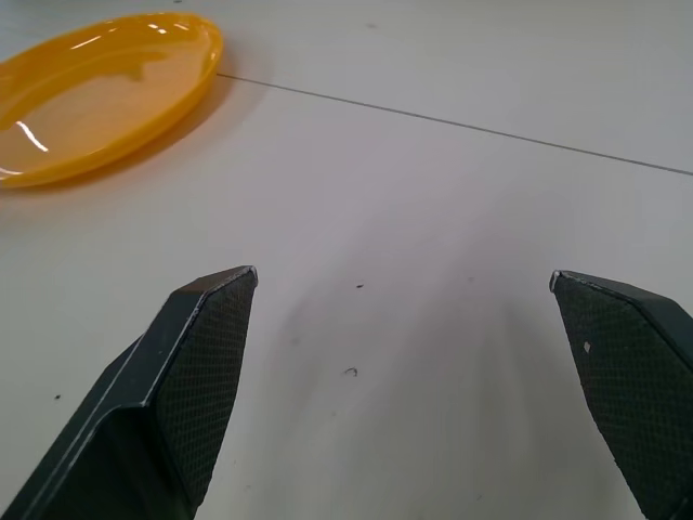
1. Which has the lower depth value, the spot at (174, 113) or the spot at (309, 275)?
The spot at (309, 275)
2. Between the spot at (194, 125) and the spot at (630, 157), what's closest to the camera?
The spot at (630, 157)
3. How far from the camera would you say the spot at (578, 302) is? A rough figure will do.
~91 mm
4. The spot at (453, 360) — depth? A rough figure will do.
~132 mm
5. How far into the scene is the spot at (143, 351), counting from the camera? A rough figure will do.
~64 mm
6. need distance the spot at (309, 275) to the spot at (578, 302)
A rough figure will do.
~96 mm
